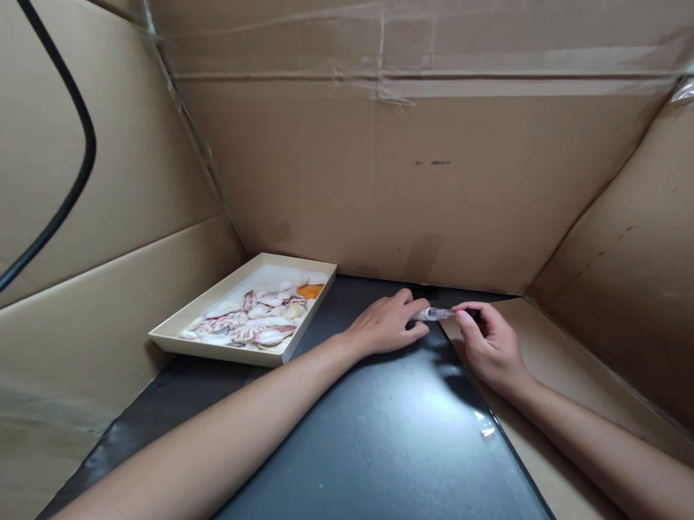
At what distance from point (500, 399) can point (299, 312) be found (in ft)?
1.00

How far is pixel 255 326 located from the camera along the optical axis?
361 millimetres

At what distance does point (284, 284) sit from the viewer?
466 mm

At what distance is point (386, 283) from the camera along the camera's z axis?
0.49m

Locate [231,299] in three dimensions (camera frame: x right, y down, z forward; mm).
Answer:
(-190, 89, 419)

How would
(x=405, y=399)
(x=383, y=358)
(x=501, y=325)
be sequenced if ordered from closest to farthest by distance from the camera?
(x=501, y=325), (x=405, y=399), (x=383, y=358)

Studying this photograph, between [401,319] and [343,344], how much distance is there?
87 millimetres

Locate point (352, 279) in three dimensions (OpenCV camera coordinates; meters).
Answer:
(0.016, 0.058, 0.502)

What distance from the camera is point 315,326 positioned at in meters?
0.40

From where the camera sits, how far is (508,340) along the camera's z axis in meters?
0.23

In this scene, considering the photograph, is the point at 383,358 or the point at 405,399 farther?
the point at 383,358

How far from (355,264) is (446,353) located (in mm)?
255

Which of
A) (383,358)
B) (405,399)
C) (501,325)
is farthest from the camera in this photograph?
(383,358)

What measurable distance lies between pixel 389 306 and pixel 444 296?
19.7cm

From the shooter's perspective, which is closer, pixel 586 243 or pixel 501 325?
pixel 501 325

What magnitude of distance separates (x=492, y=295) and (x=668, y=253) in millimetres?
257

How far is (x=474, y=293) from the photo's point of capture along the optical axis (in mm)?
433

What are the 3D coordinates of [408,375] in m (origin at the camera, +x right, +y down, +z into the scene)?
(0.081, 0.198, 0.287)

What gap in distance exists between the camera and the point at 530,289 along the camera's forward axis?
371mm

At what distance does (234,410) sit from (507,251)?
42.8cm

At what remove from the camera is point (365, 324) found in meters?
0.31

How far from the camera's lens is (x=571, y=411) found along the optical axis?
18.4cm
